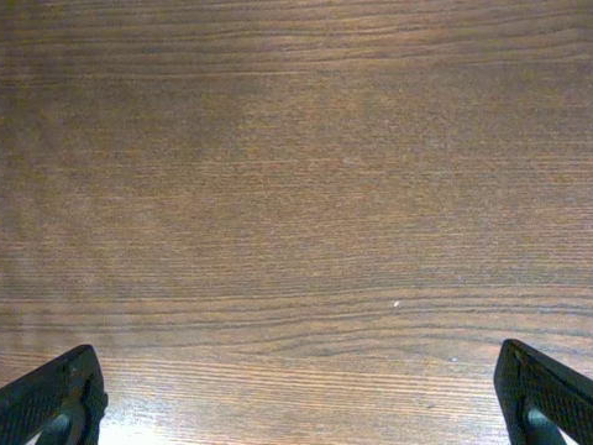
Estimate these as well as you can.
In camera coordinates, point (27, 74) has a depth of 10.6 inches.
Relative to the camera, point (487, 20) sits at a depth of 9.0 inches.
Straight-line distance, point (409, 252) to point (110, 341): 7.7 inches.
